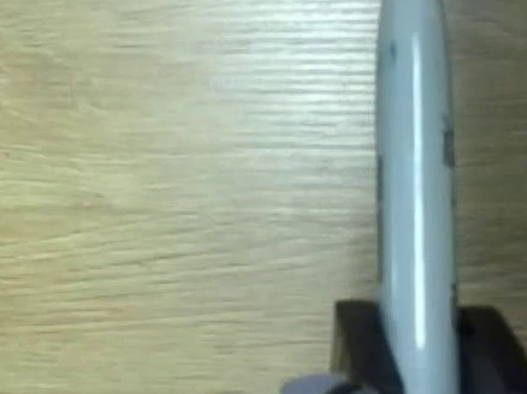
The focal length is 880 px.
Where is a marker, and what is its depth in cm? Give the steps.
Pixel: (413, 97)
Endpoints: (378, 231), (453, 229)
Apparent size = sqrt((453 - 378)**2 + (231 - 229)**2) = 75 px
Physical size ~ 1.4 cm
Distance from the camera = focal length * physical size / apparent size = 880 * 1.4 / 75 = 16.4 cm
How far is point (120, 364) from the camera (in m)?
0.32
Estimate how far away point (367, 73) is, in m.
0.31
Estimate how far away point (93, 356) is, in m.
0.32
